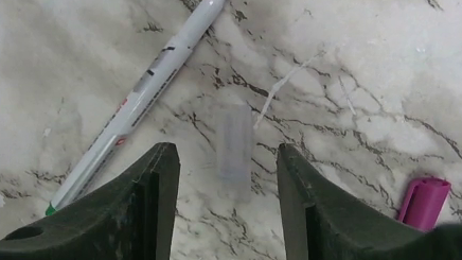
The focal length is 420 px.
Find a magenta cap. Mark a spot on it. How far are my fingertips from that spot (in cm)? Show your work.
Where the fingertips would meet: pixel (225, 154), depth ≈ 14.9 cm
Magenta cap: pixel (427, 192), depth ≈ 17.3 cm
Forward = object depth − fingertip depth = 17.3 − 14.9 = 2.4 cm
Right of the fingertips ≈ 8.4 cm
Down from the fingertips ≈ 1.9 cm
Distance = √(forward² + right² + down²) = √(2.4² + 8.4² + 1.9²) = 8.9 cm
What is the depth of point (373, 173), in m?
0.182
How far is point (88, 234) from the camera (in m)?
0.070
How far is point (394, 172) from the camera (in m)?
0.181
